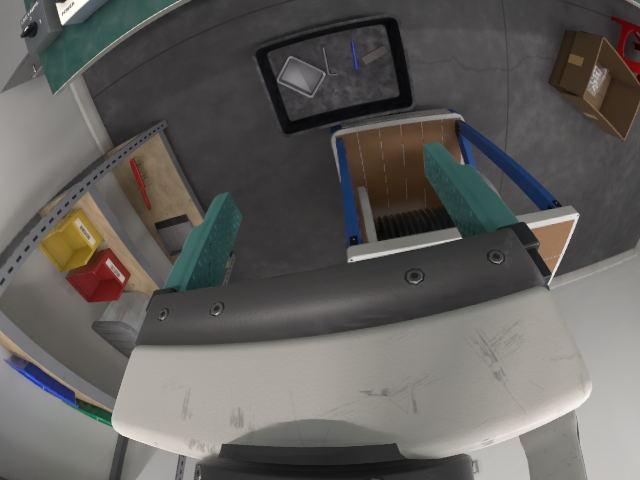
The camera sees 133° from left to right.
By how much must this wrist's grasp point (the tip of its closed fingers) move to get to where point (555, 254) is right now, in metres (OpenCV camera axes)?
(0.540, 0.066, 0.322)

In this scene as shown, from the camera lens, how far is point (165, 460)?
0.982 metres

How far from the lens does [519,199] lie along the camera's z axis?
4.343ft

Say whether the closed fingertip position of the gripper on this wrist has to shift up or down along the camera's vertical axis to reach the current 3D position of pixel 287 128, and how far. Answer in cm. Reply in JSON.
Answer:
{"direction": "up", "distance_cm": 41.8}

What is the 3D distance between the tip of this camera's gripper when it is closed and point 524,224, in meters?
0.103

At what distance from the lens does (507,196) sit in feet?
4.319

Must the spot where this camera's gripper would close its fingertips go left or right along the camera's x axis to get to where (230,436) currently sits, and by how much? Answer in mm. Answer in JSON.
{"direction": "left", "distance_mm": 20}

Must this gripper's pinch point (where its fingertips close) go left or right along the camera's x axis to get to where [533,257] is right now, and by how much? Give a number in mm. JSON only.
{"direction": "right", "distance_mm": 61}

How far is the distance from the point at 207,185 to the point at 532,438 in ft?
4.898

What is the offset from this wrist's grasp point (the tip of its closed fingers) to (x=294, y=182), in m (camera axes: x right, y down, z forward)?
(-0.126, -0.245, 1.157)

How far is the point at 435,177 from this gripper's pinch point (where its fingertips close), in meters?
0.059

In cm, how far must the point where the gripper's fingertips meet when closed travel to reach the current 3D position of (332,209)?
126.5

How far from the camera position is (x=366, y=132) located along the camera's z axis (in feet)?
3.245

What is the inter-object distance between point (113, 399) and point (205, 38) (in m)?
1.341

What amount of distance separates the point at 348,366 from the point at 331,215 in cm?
139.4

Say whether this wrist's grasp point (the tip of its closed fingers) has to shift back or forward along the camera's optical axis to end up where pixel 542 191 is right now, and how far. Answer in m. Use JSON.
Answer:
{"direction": "forward", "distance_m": 0.357}

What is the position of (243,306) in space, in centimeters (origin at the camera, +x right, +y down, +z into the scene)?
(-1.9, 1.7, 6.6)

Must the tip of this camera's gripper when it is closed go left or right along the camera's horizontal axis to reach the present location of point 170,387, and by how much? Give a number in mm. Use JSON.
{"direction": "left", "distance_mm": 38}

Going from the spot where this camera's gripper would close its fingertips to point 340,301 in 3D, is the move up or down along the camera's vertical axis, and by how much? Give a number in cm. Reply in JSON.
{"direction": "down", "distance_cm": 4.6}

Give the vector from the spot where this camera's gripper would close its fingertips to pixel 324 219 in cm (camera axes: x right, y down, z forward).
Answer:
(2.0, -7.6, 130.0)
